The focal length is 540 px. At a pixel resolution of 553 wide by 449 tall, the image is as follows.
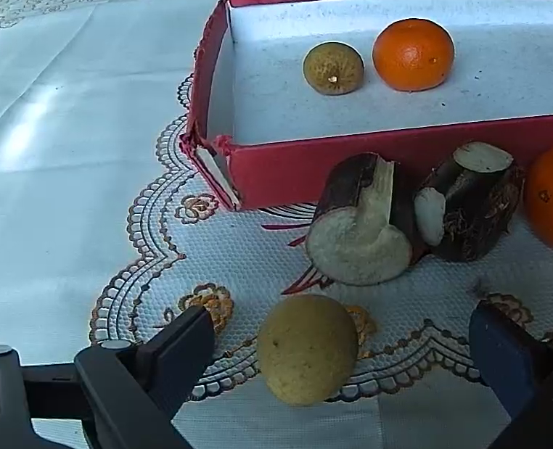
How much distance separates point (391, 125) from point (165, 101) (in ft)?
0.413

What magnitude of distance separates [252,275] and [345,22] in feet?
0.744

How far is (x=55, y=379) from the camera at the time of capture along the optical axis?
9.2cm

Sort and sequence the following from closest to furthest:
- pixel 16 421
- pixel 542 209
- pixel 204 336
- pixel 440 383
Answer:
pixel 16 421
pixel 204 336
pixel 440 383
pixel 542 209

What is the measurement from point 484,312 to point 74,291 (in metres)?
0.140

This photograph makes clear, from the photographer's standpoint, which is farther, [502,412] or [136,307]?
[136,307]

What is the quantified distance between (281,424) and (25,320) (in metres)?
0.099

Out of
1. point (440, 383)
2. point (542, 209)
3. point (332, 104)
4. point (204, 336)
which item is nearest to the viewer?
point (204, 336)

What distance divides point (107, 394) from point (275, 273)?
0.366ft

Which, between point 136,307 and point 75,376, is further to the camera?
point 136,307

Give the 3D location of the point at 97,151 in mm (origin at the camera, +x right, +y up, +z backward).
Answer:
(-90, 35, -260)

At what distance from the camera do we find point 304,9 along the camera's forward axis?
0.341 meters

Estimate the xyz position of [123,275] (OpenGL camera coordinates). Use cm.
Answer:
(-5.7, -1.9, -19.4)

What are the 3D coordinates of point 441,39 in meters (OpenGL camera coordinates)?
(0.085, 0.096, -0.262)

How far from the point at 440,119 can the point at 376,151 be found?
85 mm

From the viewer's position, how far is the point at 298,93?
0.289 meters

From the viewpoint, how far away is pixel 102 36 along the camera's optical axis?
0.391m

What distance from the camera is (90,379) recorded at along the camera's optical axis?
0.087 meters

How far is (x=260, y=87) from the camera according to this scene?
0.970 feet

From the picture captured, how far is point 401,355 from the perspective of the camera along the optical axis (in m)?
0.159

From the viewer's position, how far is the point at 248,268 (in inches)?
7.56

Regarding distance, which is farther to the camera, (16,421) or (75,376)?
(75,376)

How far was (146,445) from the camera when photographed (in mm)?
70
